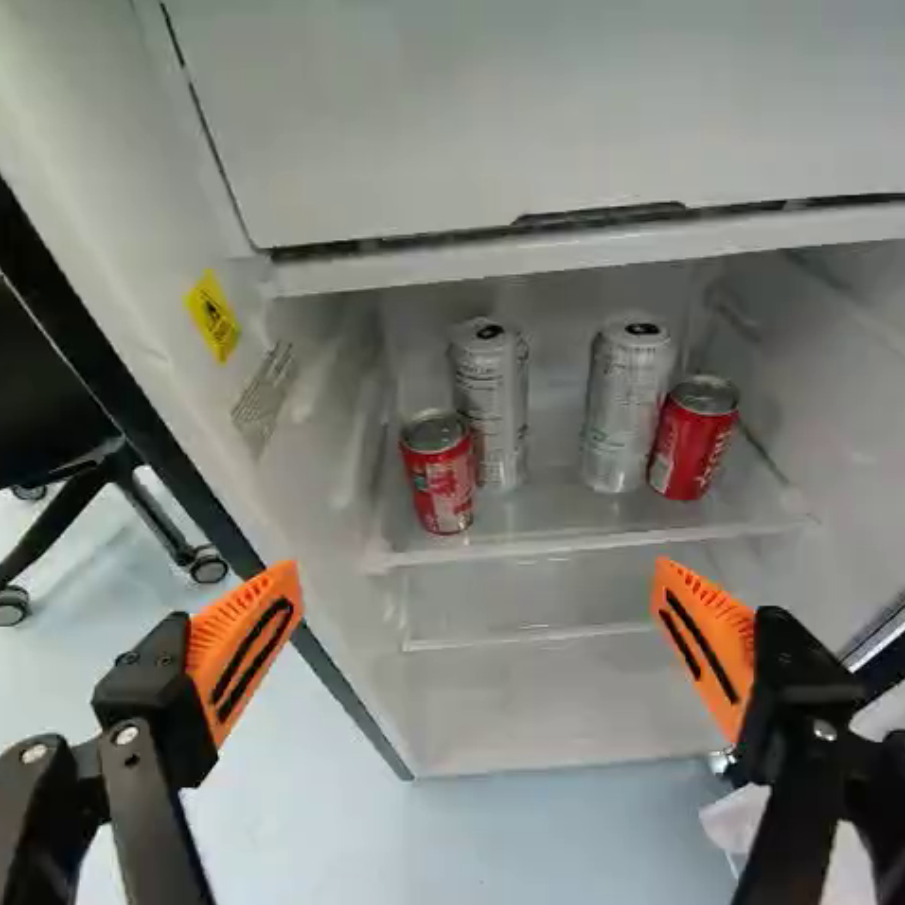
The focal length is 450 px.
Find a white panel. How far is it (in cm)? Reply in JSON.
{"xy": [574, 114], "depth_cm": 18.7}
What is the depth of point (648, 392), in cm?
35.1
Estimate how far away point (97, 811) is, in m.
0.104
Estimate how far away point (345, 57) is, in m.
0.169
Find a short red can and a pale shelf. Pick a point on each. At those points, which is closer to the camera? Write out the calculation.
Short red can: pixel (438, 478), depth ≈ 36.3 cm
Pale shelf: pixel (555, 512), depth ≈ 42.9 cm
Comparison: 36.3 < 42.9
Answer: short red can
